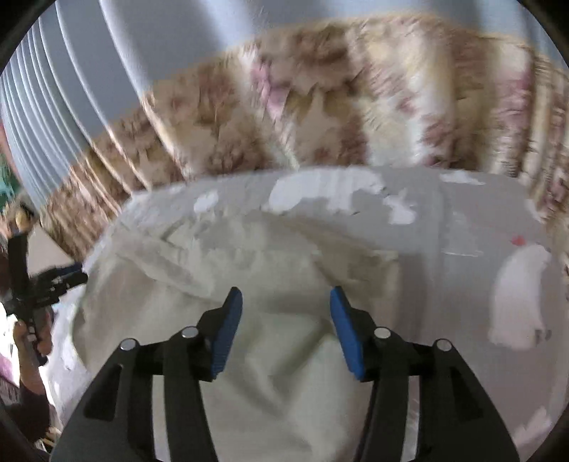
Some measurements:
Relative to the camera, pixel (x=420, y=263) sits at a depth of 191 millimetres.
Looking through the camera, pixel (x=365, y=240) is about 234 millimetres away.
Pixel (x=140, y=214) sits 486 millimetres from the camera.
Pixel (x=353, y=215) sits 263 millimetres from the camera.
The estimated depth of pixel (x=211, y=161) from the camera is 472 millimetres.
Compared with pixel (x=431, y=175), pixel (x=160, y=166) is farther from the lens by 298 millimetres.
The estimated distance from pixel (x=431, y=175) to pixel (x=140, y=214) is 641 millimetres.
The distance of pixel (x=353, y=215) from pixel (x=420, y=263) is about 104 millimetres.
